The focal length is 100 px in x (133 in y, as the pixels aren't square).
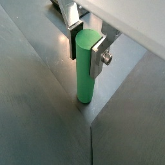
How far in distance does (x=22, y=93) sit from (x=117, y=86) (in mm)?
183

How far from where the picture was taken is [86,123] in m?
0.174

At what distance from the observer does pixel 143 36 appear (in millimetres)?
62

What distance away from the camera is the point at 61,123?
0.136 metres

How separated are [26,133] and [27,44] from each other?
0.189m

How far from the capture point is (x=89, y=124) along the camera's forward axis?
0.182 m

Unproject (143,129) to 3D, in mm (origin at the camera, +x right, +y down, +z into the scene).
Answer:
(73, 41, 116)

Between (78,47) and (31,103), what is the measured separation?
80 millimetres

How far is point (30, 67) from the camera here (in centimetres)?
18.0

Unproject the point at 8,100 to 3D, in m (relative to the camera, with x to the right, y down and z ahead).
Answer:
(-0.080, 0.015, 0.111)

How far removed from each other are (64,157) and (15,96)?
7.8 cm

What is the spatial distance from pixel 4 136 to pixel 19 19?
31.9 cm

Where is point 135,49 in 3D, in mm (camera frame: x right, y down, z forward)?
(153, -69, 278)

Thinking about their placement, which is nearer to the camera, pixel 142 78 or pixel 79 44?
pixel 79 44

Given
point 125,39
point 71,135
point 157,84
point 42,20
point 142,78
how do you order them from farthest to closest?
point 42,20, point 125,39, point 142,78, point 157,84, point 71,135

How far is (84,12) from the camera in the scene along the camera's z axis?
33.5 cm

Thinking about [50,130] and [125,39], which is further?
[125,39]

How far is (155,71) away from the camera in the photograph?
0.183 metres

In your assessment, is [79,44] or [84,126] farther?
[84,126]

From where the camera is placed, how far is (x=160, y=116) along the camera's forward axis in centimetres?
11.6

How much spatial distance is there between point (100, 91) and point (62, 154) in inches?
5.24

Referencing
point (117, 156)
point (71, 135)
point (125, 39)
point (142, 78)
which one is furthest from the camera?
point (125, 39)

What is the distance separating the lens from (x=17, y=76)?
0.143m
